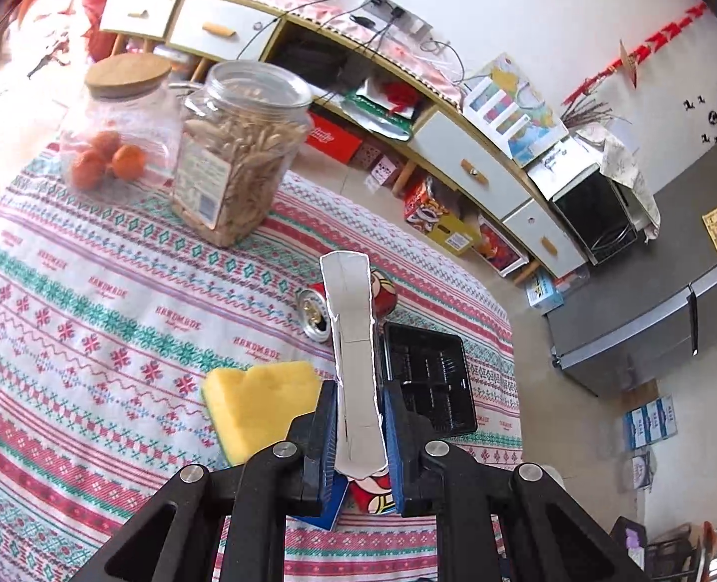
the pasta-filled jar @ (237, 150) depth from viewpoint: 191 millimeters
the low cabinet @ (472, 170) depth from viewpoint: 944 millimeters
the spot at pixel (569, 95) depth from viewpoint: 797 millimeters
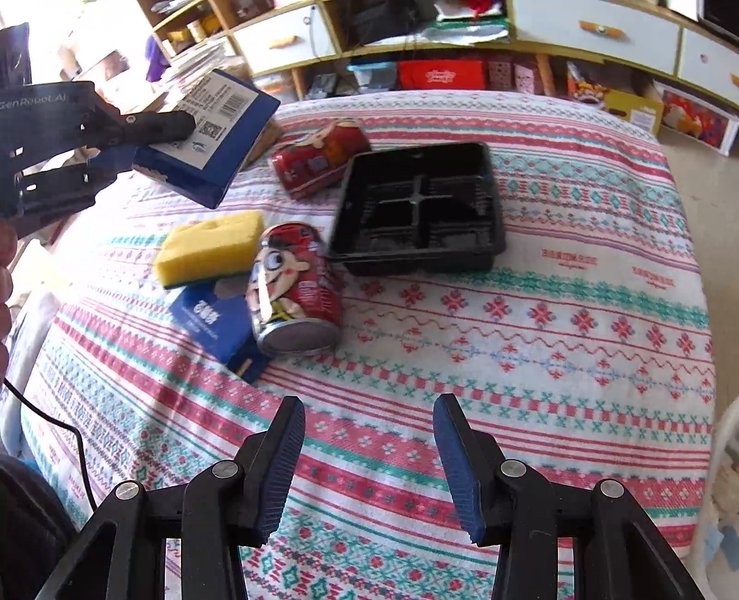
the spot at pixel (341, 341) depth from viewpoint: 211 millimeters
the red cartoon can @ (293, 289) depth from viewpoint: 179 millimeters
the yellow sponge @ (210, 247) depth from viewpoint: 220 millimeters
